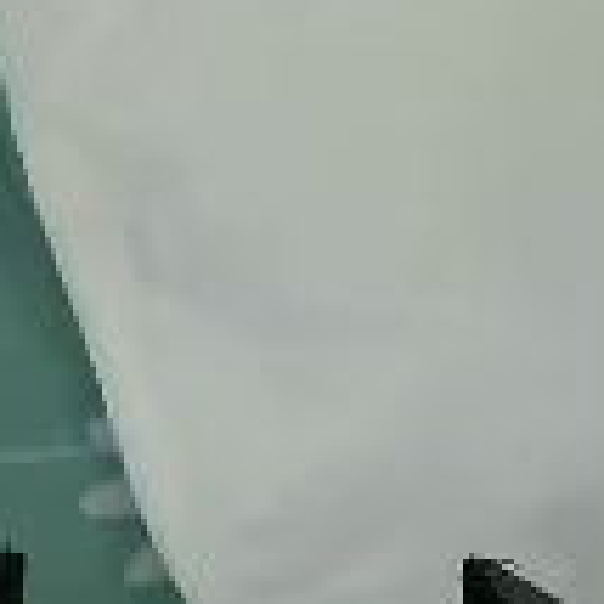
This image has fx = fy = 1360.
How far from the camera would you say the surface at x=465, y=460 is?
About 34.3 cm.
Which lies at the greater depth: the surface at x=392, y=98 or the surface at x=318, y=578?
The surface at x=318, y=578.
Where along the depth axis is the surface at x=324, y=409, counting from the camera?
About 31.2 cm.
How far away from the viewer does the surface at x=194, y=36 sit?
About 24.8 cm.
